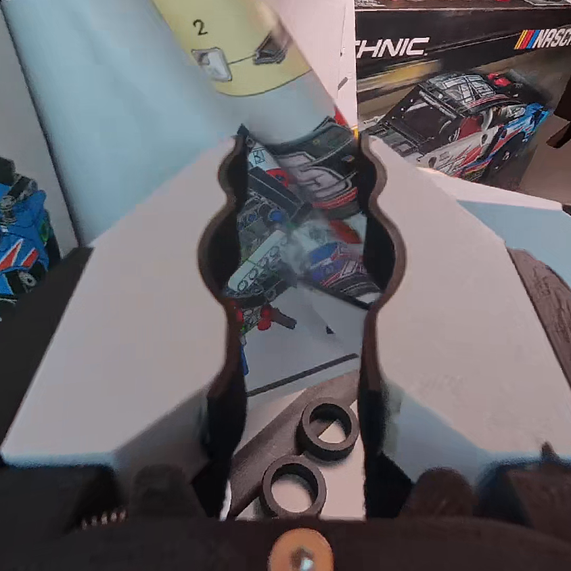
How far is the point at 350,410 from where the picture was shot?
0.422 m

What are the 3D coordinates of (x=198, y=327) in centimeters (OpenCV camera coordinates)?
(-1.2, 0.5, 8.2)

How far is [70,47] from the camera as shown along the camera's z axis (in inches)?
6.68

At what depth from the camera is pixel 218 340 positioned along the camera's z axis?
8.0 cm

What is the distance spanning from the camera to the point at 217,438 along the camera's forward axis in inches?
3.20

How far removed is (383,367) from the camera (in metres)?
0.076

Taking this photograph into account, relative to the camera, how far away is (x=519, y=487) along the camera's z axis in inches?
2.55

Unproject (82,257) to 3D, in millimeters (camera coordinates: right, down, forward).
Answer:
(-34, -6, 94)

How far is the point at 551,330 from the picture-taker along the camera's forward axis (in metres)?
0.080

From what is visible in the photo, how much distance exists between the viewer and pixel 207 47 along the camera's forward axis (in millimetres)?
129

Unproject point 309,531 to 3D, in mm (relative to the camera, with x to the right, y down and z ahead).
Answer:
(3, 23, 57)

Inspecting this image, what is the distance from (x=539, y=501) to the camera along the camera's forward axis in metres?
0.063
